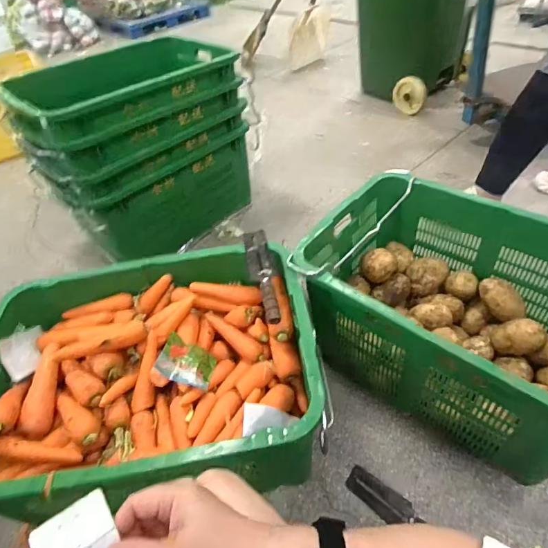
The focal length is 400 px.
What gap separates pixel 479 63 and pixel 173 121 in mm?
1304

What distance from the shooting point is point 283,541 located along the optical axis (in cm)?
31.5

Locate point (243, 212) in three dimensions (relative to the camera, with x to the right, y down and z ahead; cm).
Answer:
(-12.7, -26.1, 166.0)

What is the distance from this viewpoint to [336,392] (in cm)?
107.9

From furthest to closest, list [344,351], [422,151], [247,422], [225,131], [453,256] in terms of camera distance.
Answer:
[422,151]
[225,131]
[453,256]
[344,351]
[247,422]

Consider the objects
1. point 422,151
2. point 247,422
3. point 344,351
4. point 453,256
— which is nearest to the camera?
point 247,422

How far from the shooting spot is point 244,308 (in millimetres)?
955

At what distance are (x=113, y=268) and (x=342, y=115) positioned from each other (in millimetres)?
1662

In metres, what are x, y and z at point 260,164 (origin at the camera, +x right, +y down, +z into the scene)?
(-0.065, -0.549, 1.952)

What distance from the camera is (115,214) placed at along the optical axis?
1290 mm

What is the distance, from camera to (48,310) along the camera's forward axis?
40.62 inches

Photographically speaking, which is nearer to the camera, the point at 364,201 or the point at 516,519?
the point at 516,519

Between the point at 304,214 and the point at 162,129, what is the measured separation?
65.3cm

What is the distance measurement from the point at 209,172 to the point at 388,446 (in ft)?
3.462

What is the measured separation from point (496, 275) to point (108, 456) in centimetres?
105.6

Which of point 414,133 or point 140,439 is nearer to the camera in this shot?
point 140,439

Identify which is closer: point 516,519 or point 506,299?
point 516,519

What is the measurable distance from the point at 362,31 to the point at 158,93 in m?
1.589

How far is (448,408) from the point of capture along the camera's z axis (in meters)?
0.874

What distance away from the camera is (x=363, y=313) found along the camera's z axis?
2.790 ft

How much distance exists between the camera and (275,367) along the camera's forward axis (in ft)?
2.961

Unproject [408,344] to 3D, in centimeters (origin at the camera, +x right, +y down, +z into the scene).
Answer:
(27.8, 14.3, 82.5)

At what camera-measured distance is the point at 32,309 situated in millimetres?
990
